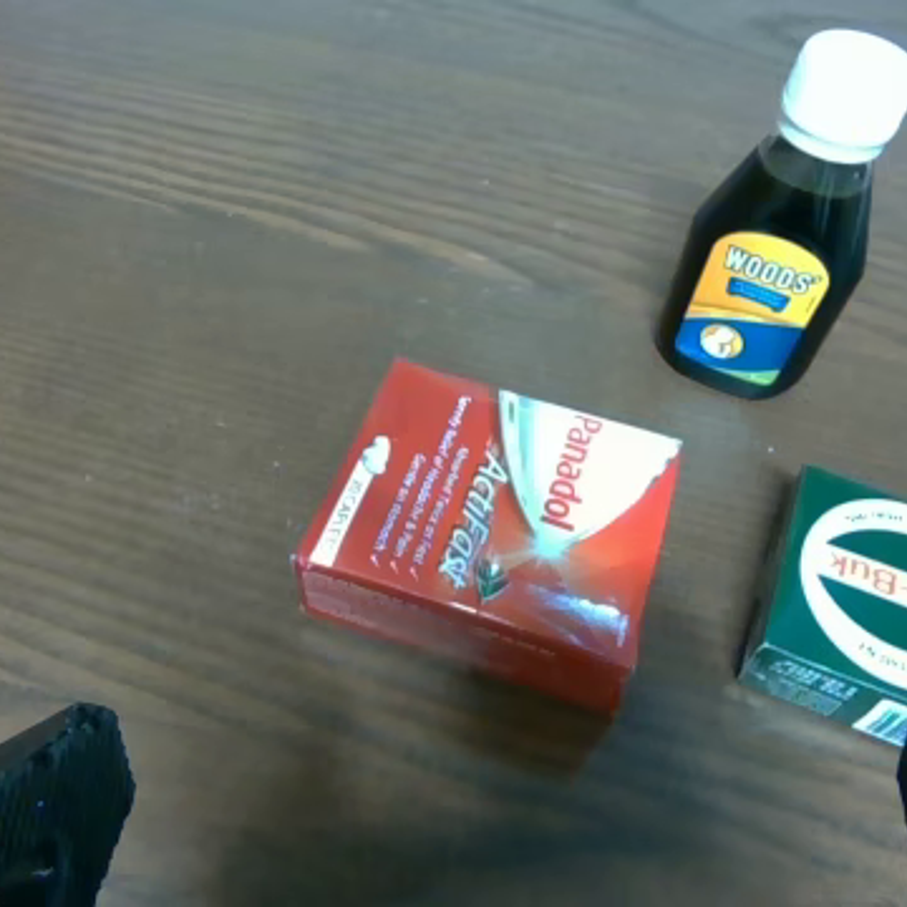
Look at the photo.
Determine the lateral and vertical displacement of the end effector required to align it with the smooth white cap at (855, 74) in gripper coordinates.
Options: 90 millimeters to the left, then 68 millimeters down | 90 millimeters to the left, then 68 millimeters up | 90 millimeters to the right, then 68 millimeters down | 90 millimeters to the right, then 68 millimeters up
90 millimeters to the right, then 68 millimeters up
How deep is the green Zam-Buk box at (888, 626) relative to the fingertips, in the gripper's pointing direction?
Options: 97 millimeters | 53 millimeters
97 millimeters
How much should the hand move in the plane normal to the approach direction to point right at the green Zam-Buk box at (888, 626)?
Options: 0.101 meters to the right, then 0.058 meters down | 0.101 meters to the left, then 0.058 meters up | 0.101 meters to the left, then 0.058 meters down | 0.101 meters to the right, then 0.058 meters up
0.101 meters to the right, then 0.058 meters down
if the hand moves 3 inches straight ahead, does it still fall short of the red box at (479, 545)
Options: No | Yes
Yes
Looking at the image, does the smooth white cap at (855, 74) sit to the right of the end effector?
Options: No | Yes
Yes
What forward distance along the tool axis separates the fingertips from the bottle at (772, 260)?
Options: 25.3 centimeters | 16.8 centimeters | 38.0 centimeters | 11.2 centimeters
16.8 centimeters
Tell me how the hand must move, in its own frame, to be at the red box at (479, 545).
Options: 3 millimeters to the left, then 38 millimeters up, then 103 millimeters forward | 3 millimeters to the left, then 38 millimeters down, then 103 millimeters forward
3 millimeters to the left, then 38 millimeters down, then 103 millimeters forward
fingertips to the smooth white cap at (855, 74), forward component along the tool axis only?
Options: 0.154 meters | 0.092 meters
0.154 meters
